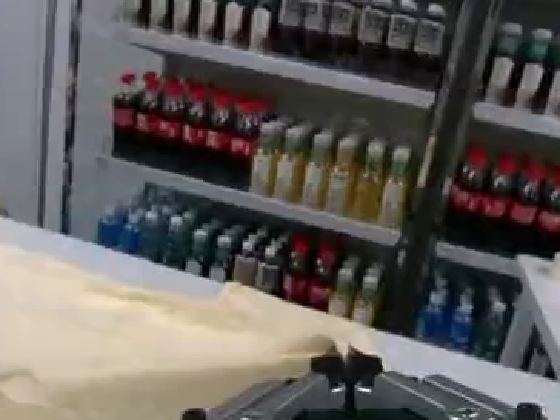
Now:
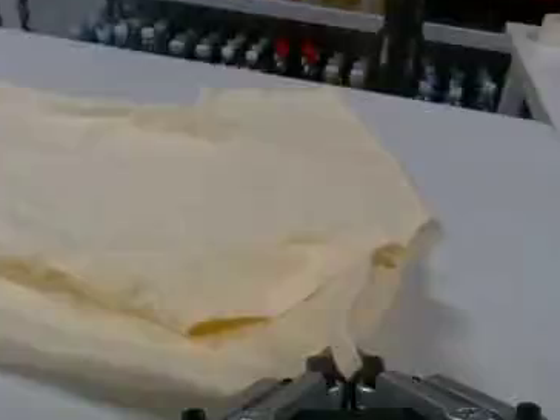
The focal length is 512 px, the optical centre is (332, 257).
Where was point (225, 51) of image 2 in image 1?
[245, 245]
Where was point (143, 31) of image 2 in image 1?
[172, 219]
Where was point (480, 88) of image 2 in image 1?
[491, 306]
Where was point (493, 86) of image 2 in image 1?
[503, 307]
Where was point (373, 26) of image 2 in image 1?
[389, 240]
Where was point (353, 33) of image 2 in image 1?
[370, 244]
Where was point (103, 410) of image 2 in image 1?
out of view
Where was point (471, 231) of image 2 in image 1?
out of view
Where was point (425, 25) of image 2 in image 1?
[438, 244]
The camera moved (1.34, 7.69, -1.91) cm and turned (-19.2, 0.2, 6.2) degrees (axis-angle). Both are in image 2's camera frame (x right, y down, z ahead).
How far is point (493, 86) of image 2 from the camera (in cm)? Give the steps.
Same point in image 1: (503, 307)
Lens distortion: small
Corrected for the turn = (503, 307) rotated by (19.2, -0.2, -6.2) degrees = (501, 114)
Shift in y = 114 − 86 = 28 px
Pixels from centre = 114 − 257 = -143 px
Depth = (focal length × move down − pixels from centre × move ahead) / shift = (512 × 7.69 − (-143) × (-1.91)) / 28 = (3937.28 − 273.13) / 28 = 3664.15 / 28 = 130.9 cm
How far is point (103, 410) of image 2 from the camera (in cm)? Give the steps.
Same point in image 1: out of view, so can't triangulate
Estimated depth ≈ 23.8 cm
